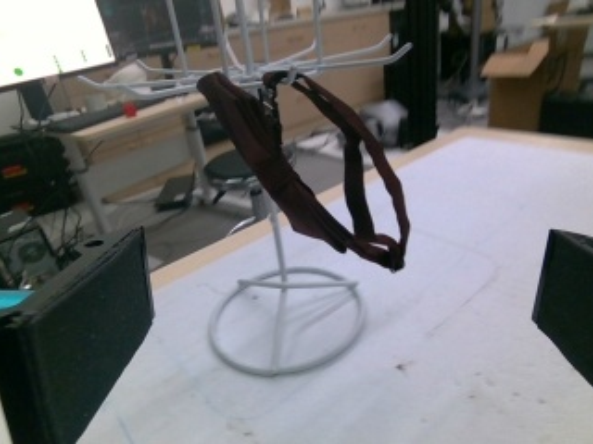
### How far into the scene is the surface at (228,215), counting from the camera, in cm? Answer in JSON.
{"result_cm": 215.4}

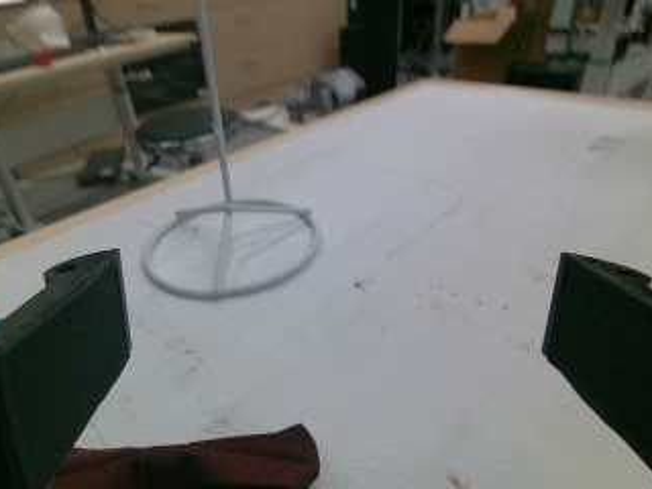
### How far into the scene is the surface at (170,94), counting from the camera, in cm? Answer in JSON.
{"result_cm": 249.7}

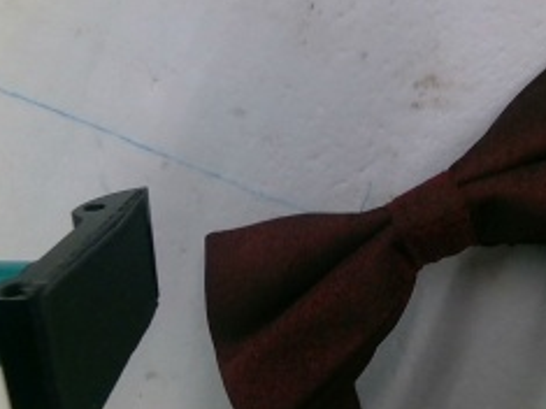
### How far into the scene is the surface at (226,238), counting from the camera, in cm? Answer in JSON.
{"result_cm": 11.8}

